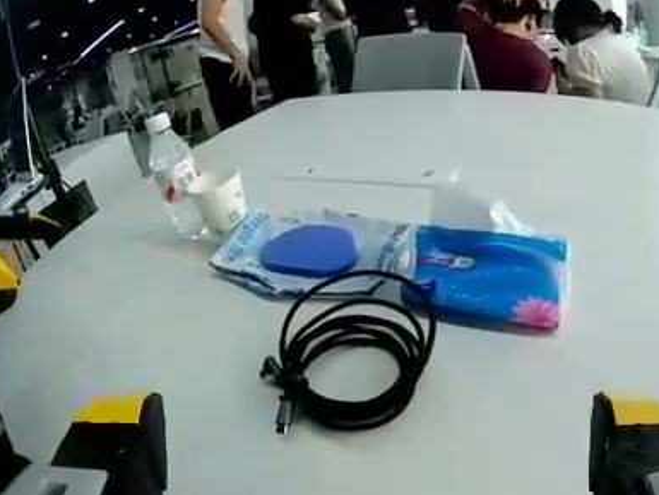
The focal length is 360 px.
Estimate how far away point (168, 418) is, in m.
0.241
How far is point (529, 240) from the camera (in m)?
0.271
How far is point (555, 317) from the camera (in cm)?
25.1
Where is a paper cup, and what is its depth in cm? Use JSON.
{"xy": [214, 192], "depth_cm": 40.7}
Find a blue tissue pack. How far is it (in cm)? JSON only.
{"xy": [488, 274], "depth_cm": 28.1}
